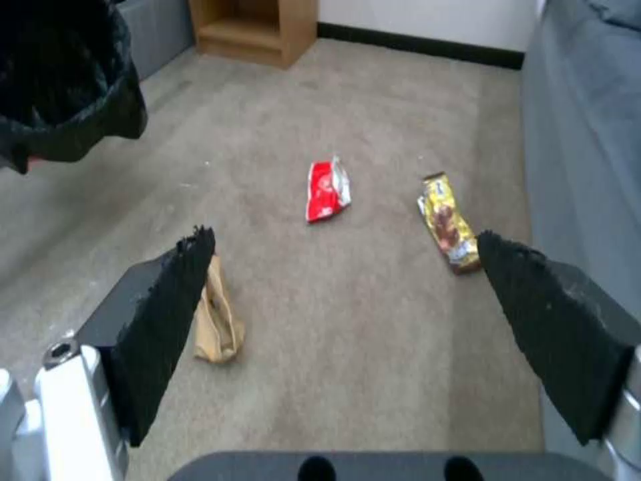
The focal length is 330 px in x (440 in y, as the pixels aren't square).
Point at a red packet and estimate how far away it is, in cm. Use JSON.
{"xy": [327, 190], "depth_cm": 73.4}
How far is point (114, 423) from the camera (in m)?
0.07
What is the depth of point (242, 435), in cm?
45.5
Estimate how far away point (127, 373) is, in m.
0.07
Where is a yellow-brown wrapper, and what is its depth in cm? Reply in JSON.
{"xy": [447, 223], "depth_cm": 69.1}
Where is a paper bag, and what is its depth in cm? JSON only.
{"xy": [216, 321], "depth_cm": 51.1}
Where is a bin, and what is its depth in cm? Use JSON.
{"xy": [60, 80], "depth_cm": 54.4}
